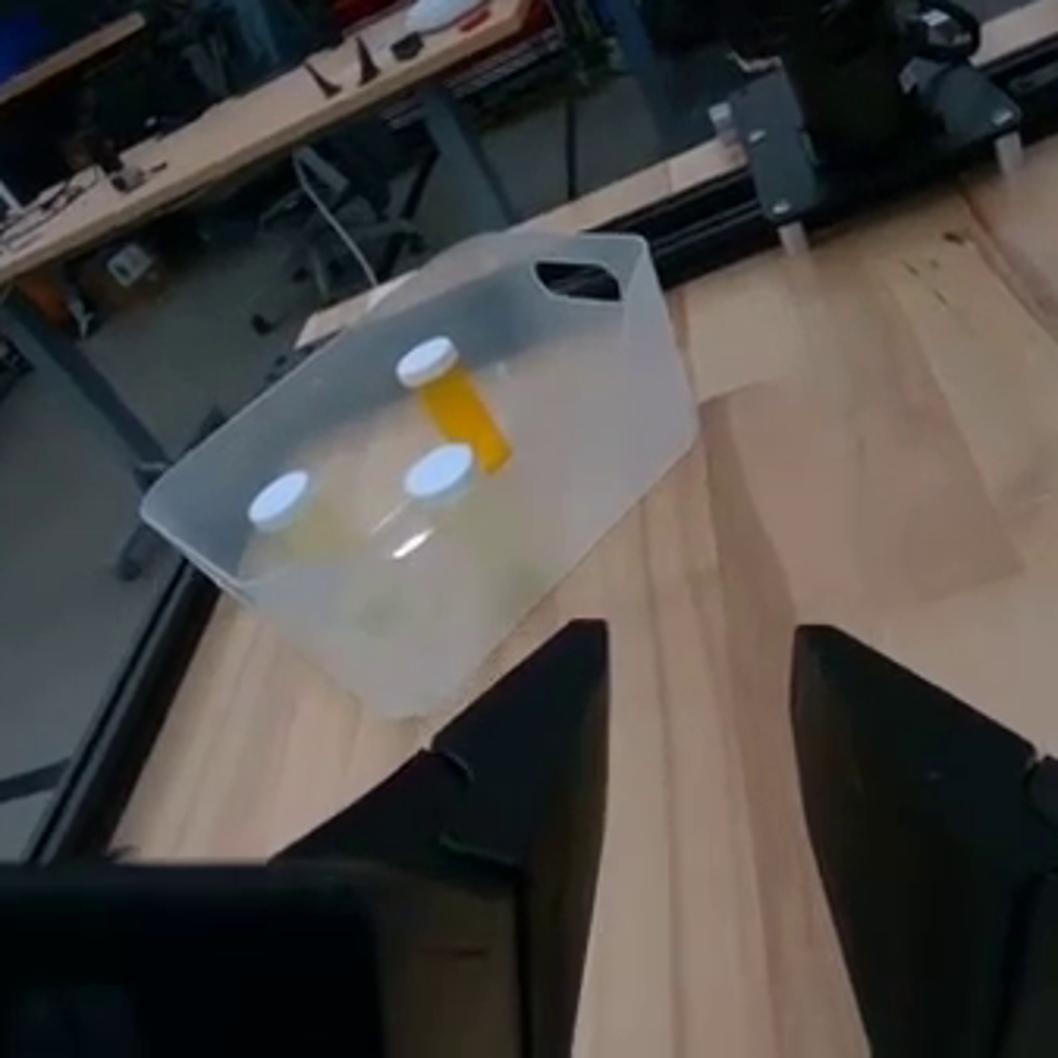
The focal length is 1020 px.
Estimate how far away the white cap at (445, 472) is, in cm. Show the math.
Real span: about 2.5 cm
Edge pixels: (412, 499), (471, 452)
Span in the image = sqrt((471 - 412)^2 + (499 - 452)^2) = 75 px
Distance = focal length * real span / span in the image = 1020 * 2.5 / 75 = 34.0 cm
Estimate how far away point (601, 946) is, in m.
0.261
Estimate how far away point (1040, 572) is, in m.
0.293
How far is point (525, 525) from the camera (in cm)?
36.3
